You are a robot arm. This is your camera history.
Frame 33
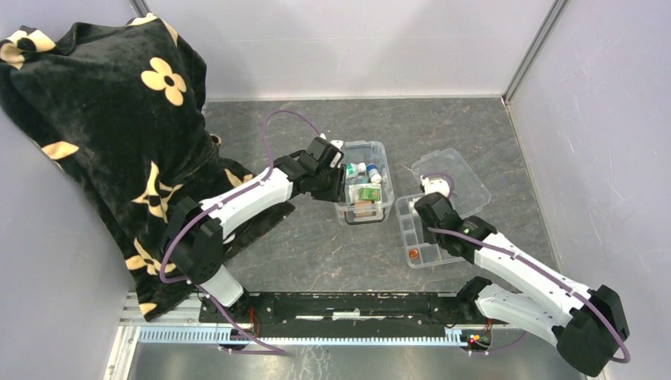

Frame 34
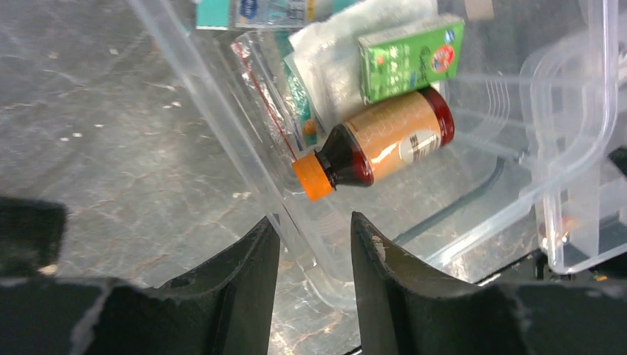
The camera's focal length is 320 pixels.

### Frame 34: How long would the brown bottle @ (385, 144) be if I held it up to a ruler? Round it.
About 10 centimeters.

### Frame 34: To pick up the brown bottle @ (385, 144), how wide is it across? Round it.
About 4 centimeters.

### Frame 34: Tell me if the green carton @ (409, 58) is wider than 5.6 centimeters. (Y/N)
N.

